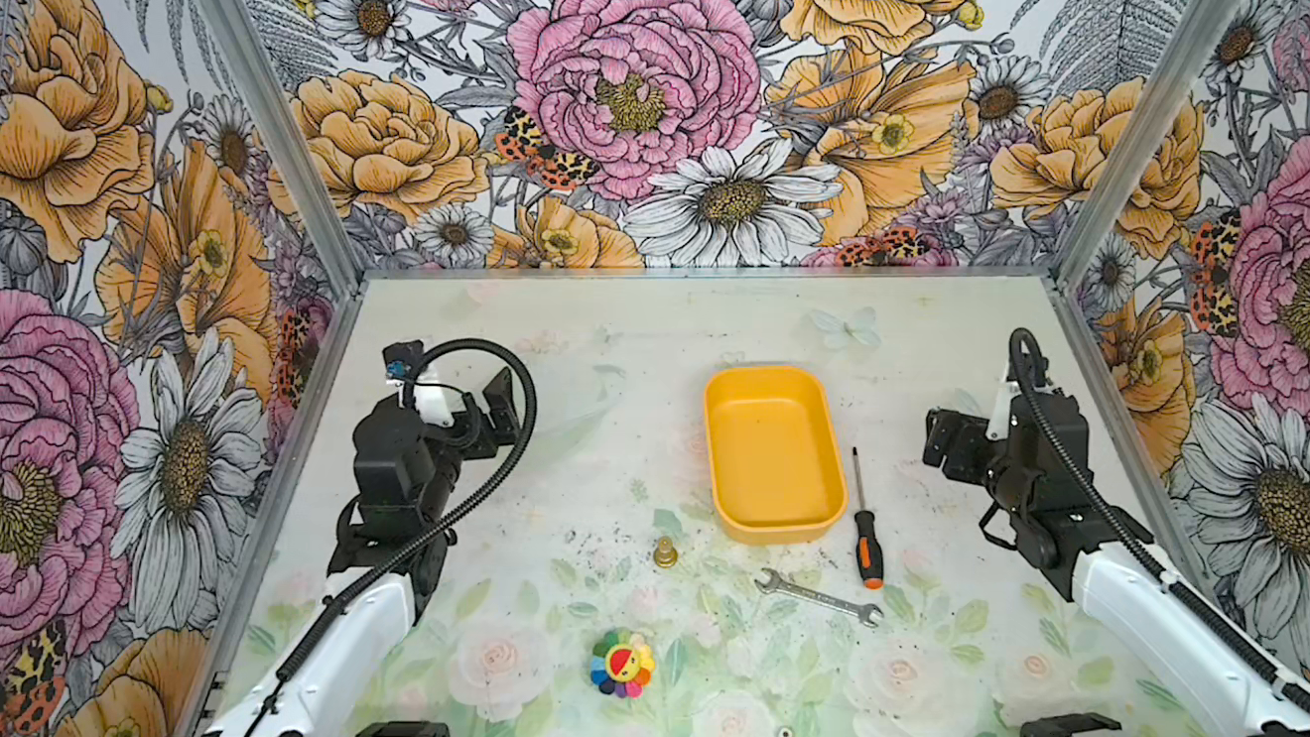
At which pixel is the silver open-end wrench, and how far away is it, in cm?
(773, 582), 90.8 cm
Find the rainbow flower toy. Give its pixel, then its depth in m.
(624, 661), 0.831 m
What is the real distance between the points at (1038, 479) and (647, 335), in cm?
63.1
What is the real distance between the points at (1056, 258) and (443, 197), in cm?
101.1
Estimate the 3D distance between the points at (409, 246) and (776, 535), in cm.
75.7
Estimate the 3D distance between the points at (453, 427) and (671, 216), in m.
0.569
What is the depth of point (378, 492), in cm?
63.0
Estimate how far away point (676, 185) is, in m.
1.145
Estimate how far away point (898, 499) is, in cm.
98.7
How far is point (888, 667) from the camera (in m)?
0.846
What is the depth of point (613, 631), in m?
0.860
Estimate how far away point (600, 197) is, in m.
1.170
